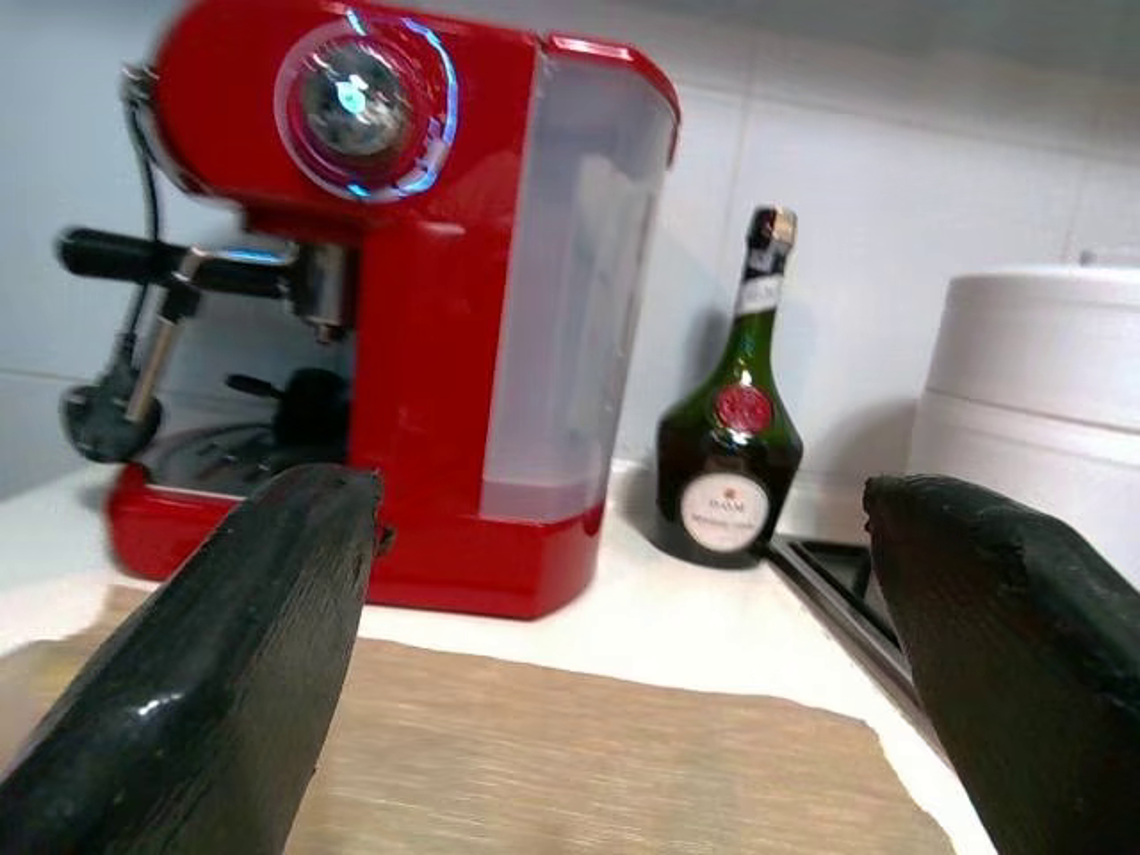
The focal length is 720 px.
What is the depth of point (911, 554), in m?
0.09
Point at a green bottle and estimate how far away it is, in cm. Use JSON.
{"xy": [731, 446], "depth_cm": 47.7}
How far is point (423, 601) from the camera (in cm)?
36.3
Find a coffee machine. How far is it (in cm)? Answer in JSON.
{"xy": [449, 177], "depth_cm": 32.3}
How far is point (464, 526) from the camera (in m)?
0.36
